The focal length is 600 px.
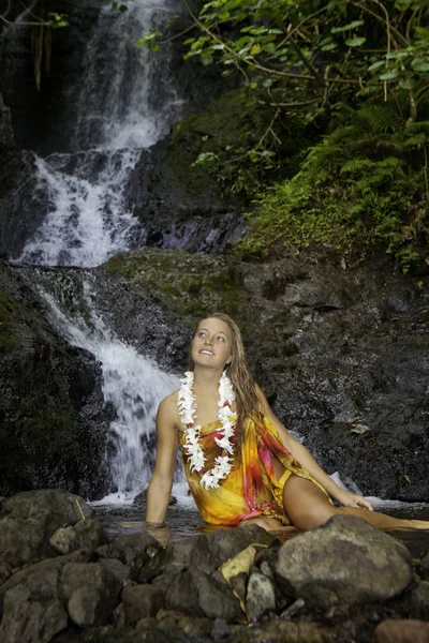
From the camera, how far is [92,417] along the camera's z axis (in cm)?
619

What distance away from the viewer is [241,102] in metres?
12.5

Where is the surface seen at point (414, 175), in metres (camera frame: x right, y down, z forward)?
(2.94, -2.15, 8.79)

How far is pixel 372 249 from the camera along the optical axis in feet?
28.3

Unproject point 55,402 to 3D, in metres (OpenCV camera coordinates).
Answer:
(-1.56, 0.79, 5.84)

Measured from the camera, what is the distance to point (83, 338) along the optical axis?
7.33 meters

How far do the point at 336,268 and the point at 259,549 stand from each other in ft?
20.9

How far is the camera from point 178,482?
5.89 meters

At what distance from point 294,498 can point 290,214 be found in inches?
255

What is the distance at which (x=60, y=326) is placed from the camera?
714cm

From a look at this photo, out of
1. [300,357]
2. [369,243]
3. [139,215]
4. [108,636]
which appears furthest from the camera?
[139,215]

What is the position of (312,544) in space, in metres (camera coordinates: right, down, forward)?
(0.37, 0.84, 2.26)

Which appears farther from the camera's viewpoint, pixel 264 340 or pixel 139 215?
pixel 139 215

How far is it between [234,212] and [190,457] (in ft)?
24.7

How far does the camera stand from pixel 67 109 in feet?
58.1

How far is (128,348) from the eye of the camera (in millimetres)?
7387

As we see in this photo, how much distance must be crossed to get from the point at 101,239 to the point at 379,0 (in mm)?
6491

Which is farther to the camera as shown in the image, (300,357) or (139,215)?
(139,215)

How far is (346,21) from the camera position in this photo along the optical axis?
905 centimetres

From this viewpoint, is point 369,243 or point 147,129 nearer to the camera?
point 369,243

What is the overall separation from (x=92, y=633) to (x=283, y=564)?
0.73 meters

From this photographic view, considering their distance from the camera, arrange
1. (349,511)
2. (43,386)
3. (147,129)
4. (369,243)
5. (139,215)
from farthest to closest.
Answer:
1. (147,129)
2. (139,215)
3. (369,243)
4. (43,386)
5. (349,511)

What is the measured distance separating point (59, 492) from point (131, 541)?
480 mm
